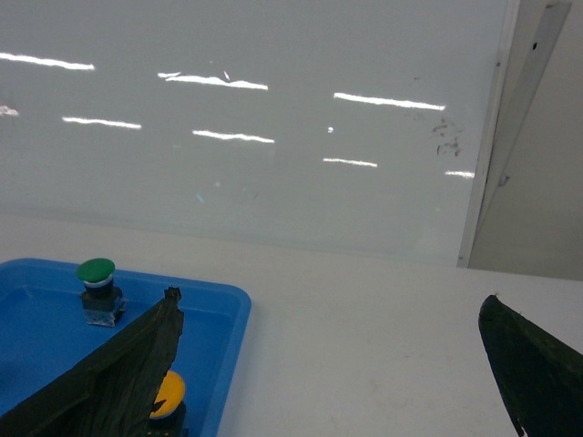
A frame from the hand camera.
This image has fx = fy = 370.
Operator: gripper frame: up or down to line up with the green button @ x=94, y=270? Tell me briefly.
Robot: Move down.
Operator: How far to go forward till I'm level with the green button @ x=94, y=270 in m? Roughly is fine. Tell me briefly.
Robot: 0.24 m.
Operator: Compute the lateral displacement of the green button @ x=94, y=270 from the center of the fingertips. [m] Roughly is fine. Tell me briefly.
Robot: 0.23 m to the left, more or less.
